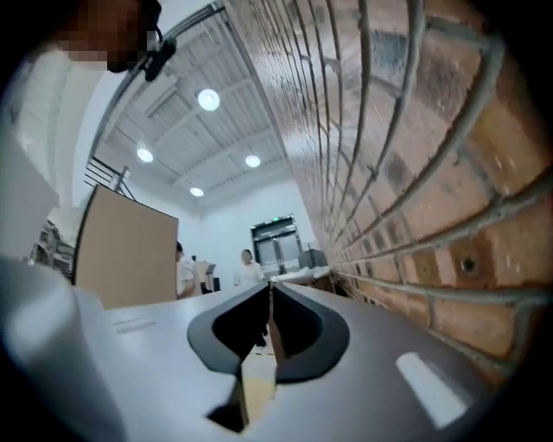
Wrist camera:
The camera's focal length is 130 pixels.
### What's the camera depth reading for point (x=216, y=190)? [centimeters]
633 cm

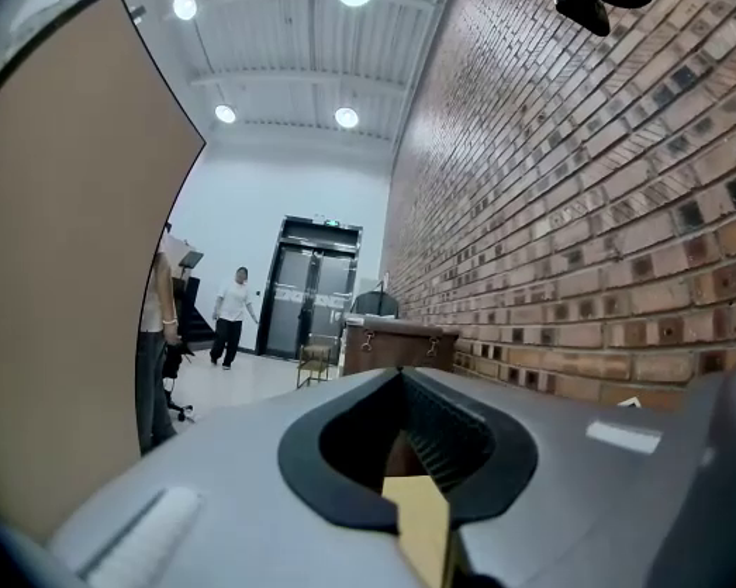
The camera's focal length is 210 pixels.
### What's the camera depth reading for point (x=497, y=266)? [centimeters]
67 cm

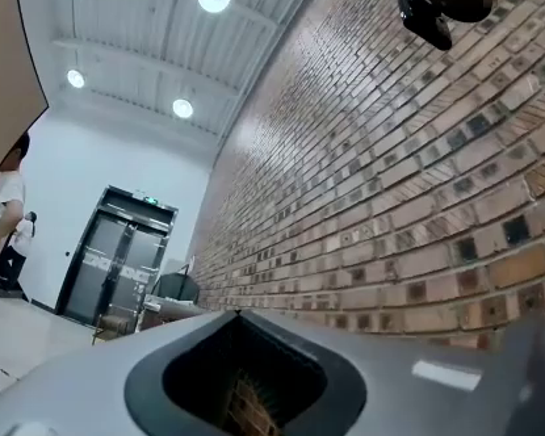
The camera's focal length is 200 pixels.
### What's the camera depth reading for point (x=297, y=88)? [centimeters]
140 cm

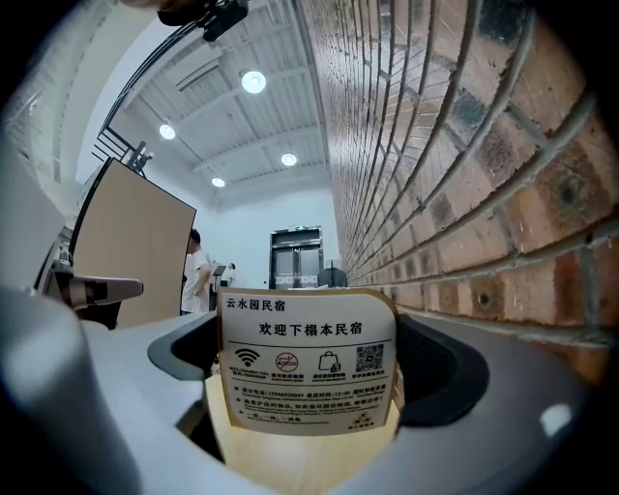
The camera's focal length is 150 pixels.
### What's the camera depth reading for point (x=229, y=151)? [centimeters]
424 cm

